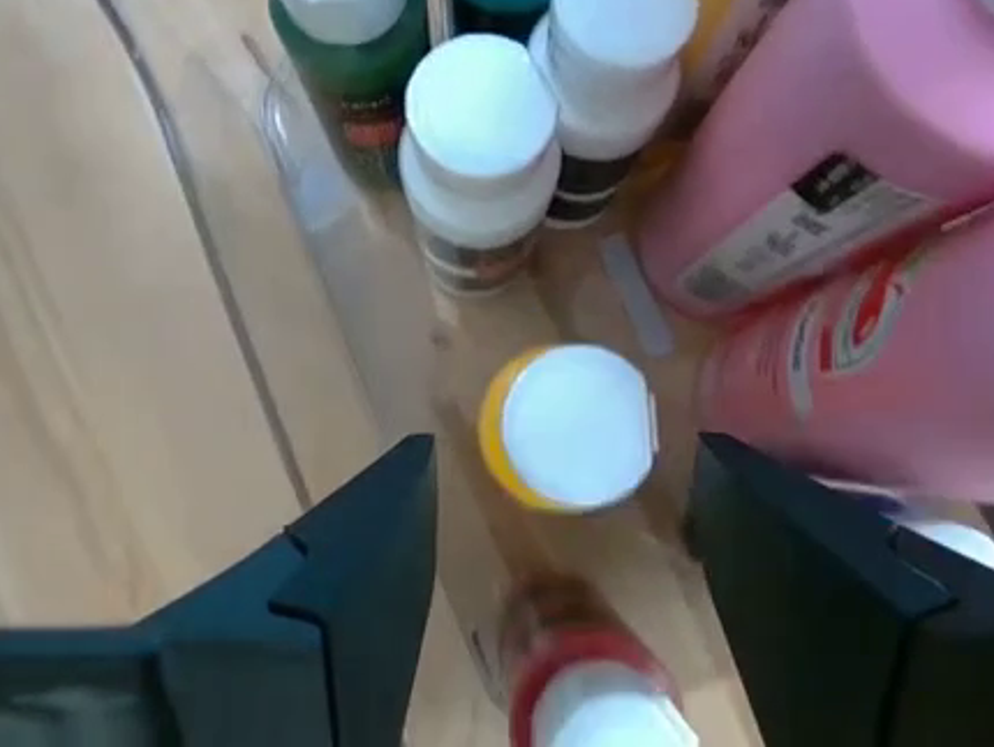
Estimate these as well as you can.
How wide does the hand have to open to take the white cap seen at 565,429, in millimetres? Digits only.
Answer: 25
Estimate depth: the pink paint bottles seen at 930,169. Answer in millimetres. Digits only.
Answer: 106
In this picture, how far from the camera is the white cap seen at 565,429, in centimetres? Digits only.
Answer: 12.3
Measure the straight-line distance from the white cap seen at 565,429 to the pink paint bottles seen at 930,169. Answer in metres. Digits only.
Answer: 0.066
